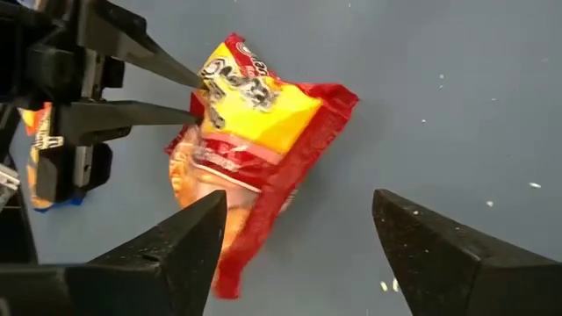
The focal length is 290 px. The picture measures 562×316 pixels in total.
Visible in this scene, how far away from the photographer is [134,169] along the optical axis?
0.292 meters

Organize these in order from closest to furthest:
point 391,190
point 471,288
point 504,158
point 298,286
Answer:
point 471,288
point 504,158
point 391,190
point 298,286

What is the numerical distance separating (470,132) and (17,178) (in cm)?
63.6

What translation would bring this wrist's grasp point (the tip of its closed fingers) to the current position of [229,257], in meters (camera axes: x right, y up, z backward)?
(-0.036, -0.035, -0.040)

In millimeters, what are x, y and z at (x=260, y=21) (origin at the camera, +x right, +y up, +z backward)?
(-15, 104, -221)

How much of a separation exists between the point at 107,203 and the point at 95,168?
0.366 ft

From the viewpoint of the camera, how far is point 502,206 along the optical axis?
0.124 meters

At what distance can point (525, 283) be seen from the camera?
0.049m

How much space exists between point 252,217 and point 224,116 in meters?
0.061

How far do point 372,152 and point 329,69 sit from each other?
6.1 cm

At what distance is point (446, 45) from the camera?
146mm

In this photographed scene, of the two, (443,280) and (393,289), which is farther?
(393,289)

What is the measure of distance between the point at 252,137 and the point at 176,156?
2.70 inches

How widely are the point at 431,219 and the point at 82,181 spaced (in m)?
0.230

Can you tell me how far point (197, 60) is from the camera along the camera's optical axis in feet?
0.846

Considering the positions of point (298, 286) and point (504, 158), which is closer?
point (504, 158)

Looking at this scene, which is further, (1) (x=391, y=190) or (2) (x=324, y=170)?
(2) (x=324, y=170)

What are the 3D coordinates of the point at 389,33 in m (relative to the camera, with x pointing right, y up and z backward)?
(0.063, 0.070, -0.163)

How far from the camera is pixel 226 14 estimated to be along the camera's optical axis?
0.800 feet

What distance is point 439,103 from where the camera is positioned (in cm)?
14.4

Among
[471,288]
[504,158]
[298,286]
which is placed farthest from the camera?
[298,286]

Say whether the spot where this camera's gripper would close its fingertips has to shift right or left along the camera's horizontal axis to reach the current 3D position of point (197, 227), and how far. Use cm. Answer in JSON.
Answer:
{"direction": "left", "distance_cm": 3.2}

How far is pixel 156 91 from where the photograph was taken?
28.8 cm

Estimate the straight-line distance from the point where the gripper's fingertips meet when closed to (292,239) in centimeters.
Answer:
7.9

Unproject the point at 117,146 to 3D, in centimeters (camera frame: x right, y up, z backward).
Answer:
(-18.2, 1.1, -32.0)

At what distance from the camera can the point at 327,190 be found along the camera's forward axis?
17.2 cm

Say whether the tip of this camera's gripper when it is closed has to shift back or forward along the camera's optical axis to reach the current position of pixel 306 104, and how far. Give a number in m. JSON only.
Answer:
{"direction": "forward", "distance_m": 0.036}
